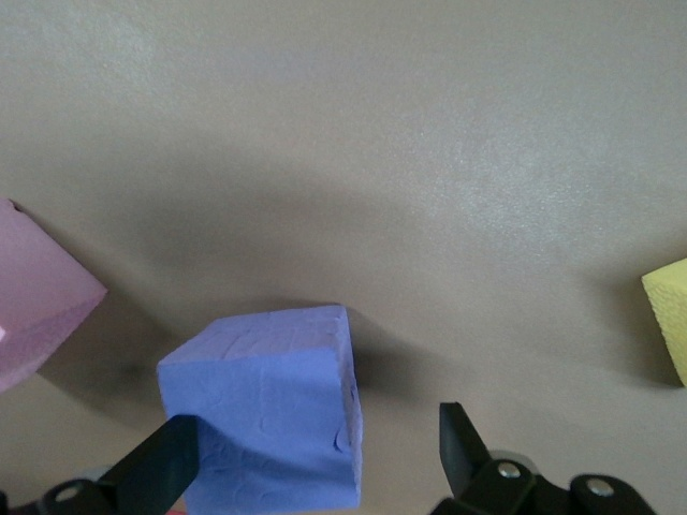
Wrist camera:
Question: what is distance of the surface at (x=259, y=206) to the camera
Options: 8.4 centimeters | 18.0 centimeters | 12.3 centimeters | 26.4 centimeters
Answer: 18.0 centimeters

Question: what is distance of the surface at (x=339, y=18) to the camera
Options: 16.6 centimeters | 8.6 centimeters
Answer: 16.6 centimeters

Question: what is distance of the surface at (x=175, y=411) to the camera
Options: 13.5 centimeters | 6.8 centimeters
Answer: 13.5 centimeters

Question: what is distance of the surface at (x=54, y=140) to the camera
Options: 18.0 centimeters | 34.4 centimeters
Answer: 18.0 centimeters

